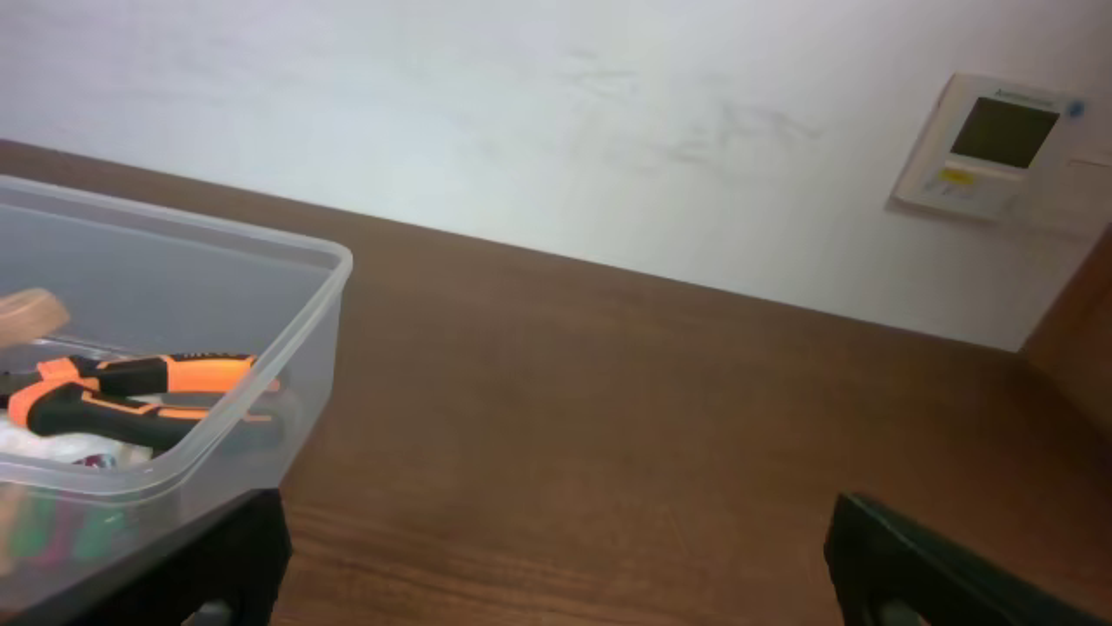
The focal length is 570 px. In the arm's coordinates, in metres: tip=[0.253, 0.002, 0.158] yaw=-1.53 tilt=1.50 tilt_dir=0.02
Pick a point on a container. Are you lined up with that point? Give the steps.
Container: at (176, 280)
Where the gripper would land, going straight down: below the picture
Gap right in the picture ≈ -0.204 m
Gap up in the picture ≈ 0.231 m
Picture right, in the arm's axes = (cos(yaw), sin(yaw)) = (cos(-1.53), sin(-1.53)) = (0.041, -0.999)
Picture up, in the arm's axes = (-sin(yaw), cos(yaw)) = (0.999, 0.041)
Move = gap right × picture right + gap up × picture up = -0.204 × (0.041, -0.999) + 0.231 × (0.999, 0.041) = (0.222, 0.213) m
Target = tip + move = (0.253, 0.002) + (0.222, 0.213) = (0.475, 0.215) m
Distance to move = √(0.222² + 0.213²) = 0.308 m
Lined up (within 0.02 m)? 0.308 ≥ 0.02, so no
